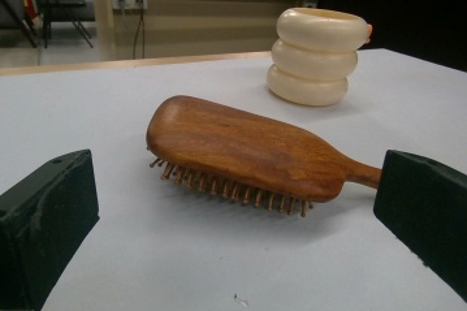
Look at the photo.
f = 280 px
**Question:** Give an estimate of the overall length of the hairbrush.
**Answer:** 12.7 cm.

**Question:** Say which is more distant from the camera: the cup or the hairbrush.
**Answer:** The cup.

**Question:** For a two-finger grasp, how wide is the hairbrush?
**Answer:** 5.9 cm.

